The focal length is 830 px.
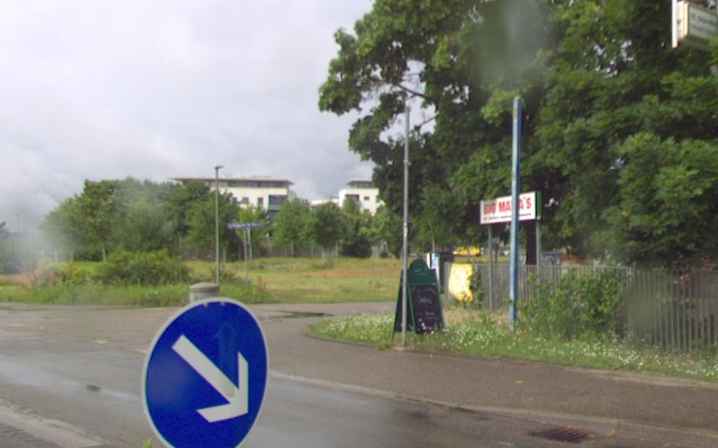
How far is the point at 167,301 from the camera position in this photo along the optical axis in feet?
105

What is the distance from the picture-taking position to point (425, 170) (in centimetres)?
2000

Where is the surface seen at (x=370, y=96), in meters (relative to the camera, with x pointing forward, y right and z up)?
(19.32, 0.31, 2.87)

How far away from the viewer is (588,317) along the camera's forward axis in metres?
12.4

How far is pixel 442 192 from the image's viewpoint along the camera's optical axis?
61.2 ft

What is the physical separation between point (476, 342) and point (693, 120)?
4224mm

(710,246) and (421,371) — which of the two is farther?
(421,371)

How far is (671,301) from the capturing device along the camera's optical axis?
445 inches

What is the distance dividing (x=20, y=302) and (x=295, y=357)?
2457 cm

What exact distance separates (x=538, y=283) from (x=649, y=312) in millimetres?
2929

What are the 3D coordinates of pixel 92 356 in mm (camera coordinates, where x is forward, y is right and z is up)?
(13772, -4251, -2077)

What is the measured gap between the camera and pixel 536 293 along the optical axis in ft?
52.0

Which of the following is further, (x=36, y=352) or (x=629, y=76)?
(x=36, y=352)

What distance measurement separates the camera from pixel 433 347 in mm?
11935

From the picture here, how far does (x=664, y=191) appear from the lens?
9.00m

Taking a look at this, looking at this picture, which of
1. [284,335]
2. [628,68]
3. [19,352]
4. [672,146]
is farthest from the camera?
[284,335]

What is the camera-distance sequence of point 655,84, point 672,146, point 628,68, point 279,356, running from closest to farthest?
1. point 672,146
2. point 655,84
3. point 628,68
4. point 279,356

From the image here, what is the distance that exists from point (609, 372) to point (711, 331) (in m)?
2.27

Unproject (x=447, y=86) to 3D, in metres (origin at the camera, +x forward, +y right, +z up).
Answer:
(18.66, 2.02, 3.02)

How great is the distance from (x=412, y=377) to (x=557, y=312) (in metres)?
3.21

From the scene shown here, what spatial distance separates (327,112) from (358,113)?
83 centimetres

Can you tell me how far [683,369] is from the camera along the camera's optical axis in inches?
356

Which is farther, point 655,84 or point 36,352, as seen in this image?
point 36,352
